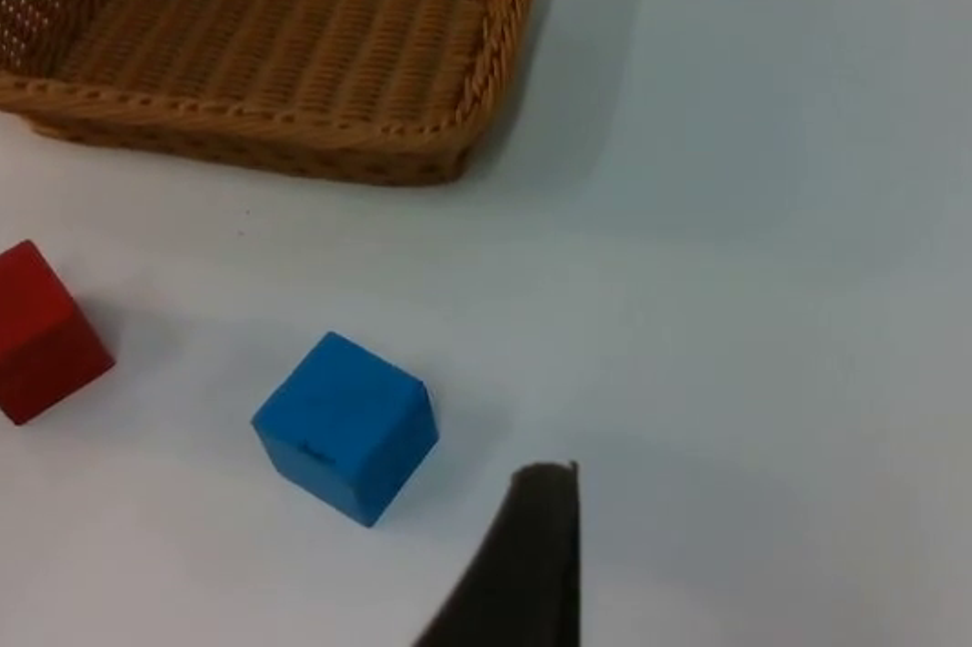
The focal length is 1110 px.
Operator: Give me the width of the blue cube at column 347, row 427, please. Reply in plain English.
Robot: I'd estimate 65 millimeters.
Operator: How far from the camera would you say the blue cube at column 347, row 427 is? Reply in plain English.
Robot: Maybe 432 millimeters.
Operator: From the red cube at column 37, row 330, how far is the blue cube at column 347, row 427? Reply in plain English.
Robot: 141 millimeters
